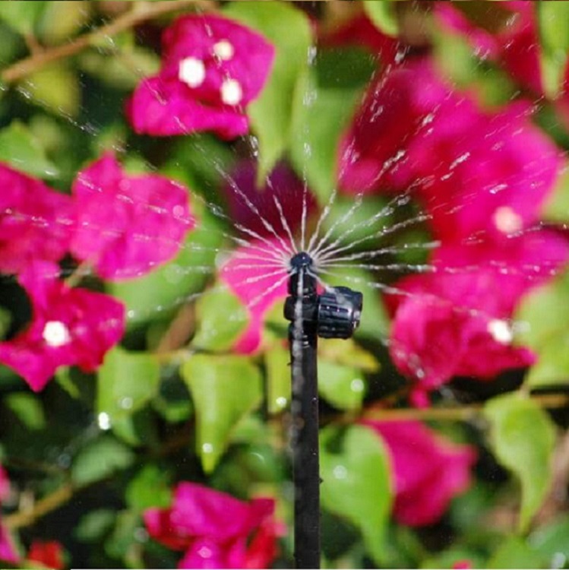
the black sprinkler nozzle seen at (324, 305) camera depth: 414 millimetres.
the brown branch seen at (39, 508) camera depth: 546 millimetres.
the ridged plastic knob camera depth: 413 millimetres.
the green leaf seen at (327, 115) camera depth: 524 millimetres.
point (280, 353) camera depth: 533 millimetres.
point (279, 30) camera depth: 520 millimetres.
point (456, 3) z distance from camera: 523 millimetres.
